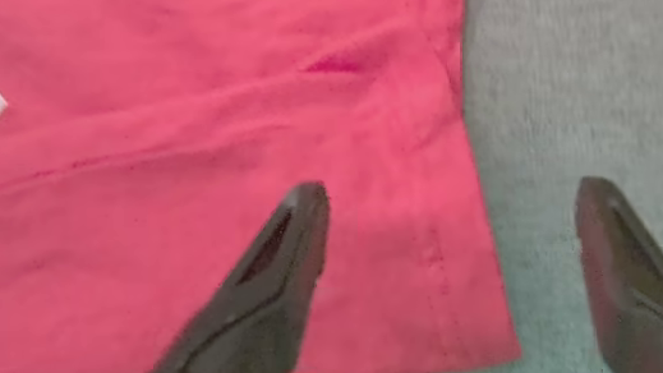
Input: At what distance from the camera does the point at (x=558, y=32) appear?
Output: It's 168 mm away.
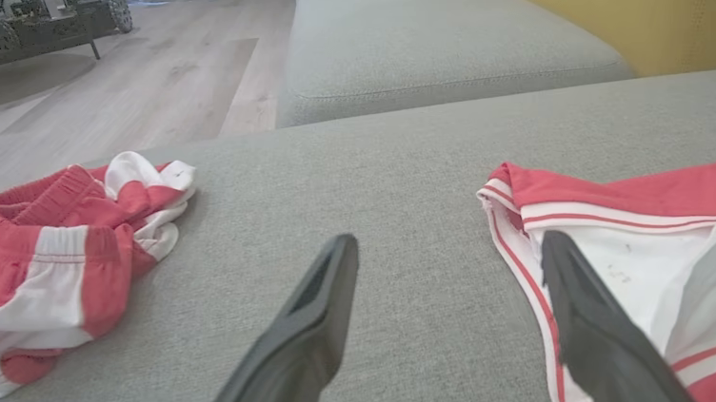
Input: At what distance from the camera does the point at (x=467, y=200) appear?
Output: It's 317 mm away.
